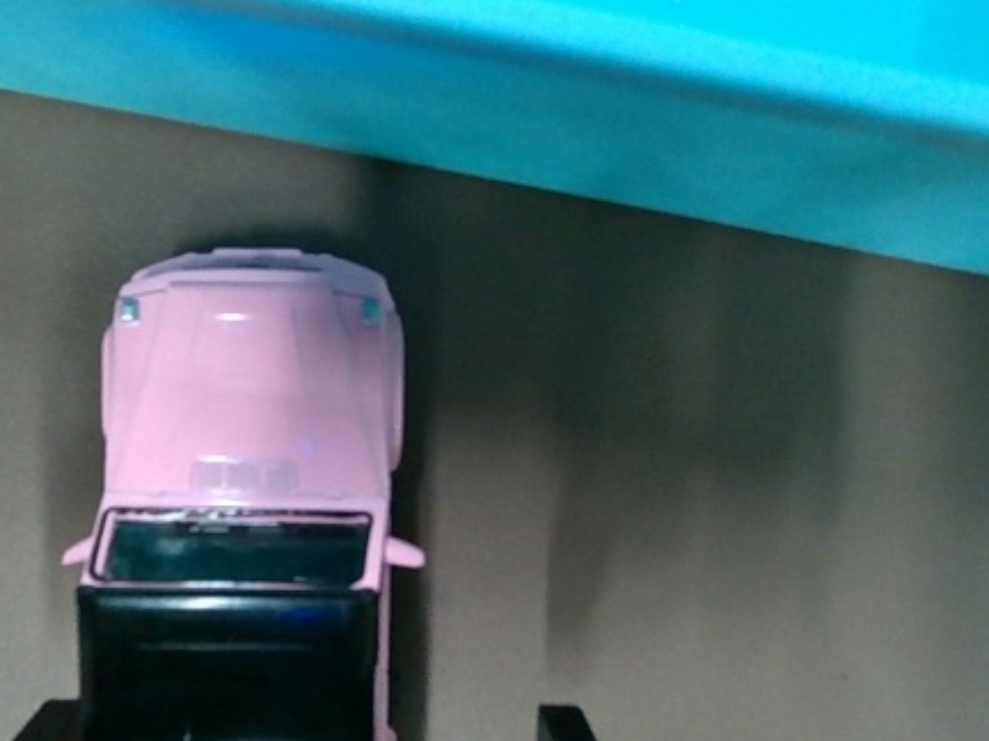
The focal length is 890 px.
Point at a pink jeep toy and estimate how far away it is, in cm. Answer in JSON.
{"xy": [239, 556], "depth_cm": 13.7}
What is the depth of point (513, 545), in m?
0.175
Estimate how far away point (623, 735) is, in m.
0.177
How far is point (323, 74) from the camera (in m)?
0.108
